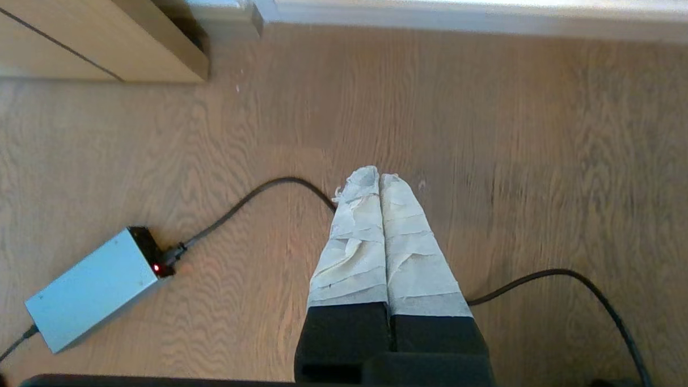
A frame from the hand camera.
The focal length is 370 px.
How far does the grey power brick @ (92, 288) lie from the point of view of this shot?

Approximately 59.2 cm.

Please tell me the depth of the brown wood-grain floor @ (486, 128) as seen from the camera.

62.0 cm or so.

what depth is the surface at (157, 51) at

The camera is 52.4 cm from the surface at (157, 51).

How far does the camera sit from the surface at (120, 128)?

Roughly 66.7 cm.

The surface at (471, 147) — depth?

It's about 61.9 cm away.

